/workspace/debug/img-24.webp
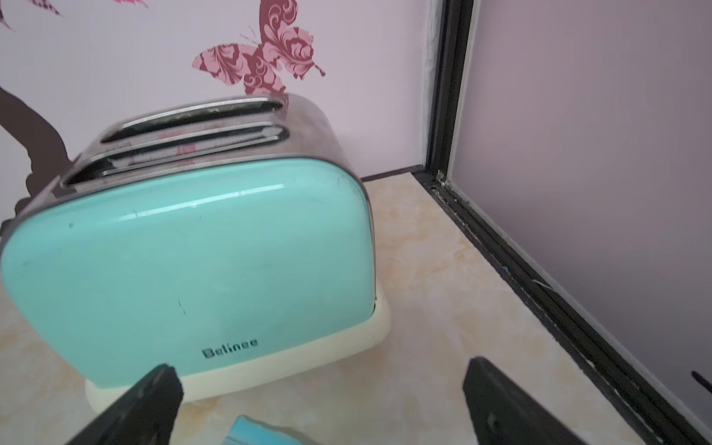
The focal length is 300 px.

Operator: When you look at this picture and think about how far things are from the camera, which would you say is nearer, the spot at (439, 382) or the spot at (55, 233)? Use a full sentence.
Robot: Between the spot at (439, 382) and the spot at (55, 233), the lens is nearest to the spot at (55, 233).
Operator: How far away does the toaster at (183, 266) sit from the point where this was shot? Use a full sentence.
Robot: In camera coordinates, the toaster at (183, 266) has a depth of 18.5 cm.
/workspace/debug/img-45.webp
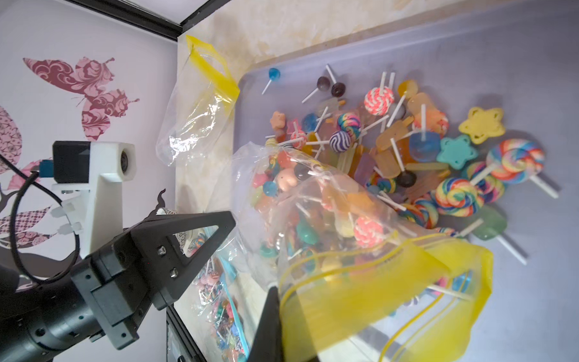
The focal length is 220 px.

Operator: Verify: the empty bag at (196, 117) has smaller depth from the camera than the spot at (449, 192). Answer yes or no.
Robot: no
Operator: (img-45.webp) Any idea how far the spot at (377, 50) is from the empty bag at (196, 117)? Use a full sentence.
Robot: In the real scene, the spot at (377, 50) and the empty bag at (196, 117) are separated by 29.3 cm, point to point.
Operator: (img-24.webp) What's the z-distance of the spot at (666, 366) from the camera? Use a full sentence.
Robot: The distance from the camera to the spot at (666, 366) is 30.7 cm.
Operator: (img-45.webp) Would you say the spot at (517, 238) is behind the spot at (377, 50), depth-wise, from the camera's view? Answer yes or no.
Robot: no
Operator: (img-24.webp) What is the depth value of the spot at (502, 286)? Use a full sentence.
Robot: The range from the camera to the spot at (502, 286) is 34.9 cm.
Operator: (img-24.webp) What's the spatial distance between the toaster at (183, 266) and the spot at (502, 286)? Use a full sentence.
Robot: distance from the toaster at (183, 266) to the spot at (502, 286) is roughly 31.9 cm
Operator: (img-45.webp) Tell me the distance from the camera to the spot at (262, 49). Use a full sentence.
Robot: The range from the camera to the spot at (262, 49) is 31.9 cm.
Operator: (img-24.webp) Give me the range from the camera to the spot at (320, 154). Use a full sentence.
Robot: Relative to the camera, the spot at (320, 154) sits at a depth of 19.6 cm.
